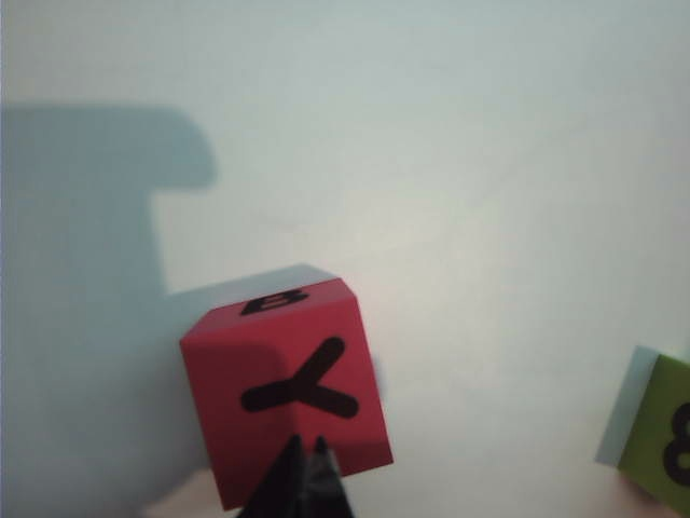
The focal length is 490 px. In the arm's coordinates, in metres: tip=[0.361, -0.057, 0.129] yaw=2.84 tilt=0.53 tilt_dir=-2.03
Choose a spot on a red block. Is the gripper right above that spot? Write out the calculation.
Red block: pixel (278, 364)
Going straight down, the gripper lands at: (307, 396)
Gap right in the picture ≈ -0.009 m
Gap up in the picture ≈ 0.009 m
Picture right, in the arm's axes = (cos(yaw), sin(yaw)) = (cos(2.84), sin(2.84)) = (-0.955, 0.297)
Picture up, in the arm's axes = (-sin(yaw), cos(yaw)) = (-0.297, -0.955)
Move = gap right × picture right + gap up × picture up = -0.009 × (-0.955, 0.297) + 0.009 × (-0.297, -0.955) = (0.006, -0.011) m
New position = tip + move = (0.361, -0.057) + (0.006, -0.011) = (0.367, -0.068) m
Distance to move = √(0.006² + (-0.011)²) = 0.013 m
Lined up (within 0.02 m)? 0.013 < 0.02, so yes
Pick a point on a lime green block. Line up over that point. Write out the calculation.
Lime green block: pixel (654, 461)
Going straight down, the gripper lands at: (307, 396)
Gap right in the picture ≈ 0.135 m
Gap up in the picture ≈ -0.036 m
Picture right, in the arm's axes = (cos(yaw), sin(yaw)) = (cos(2.84), sin(2.84)) = (-0.955, 0.297)
Picture up, in the arm's axes = (-sin(yaw), cos(yaw)) = (-0.297, -0.955)
Move = gap right × picture right + gap up × picture up = 0.135 × (-0.955, 0.297) + (-0.036) × (-0.297, -0.955) = (-0.118, 0.074) m
New position = tip + move = (0.361, -0.057) + (-0.118, 0.074) = (0.243, 0.017) m
Distance to move = √((-0.118)² + 0.074²) = 0.139 m
Lined up already (within 0.02 m)? 0.139 ≥ 0.02, so no
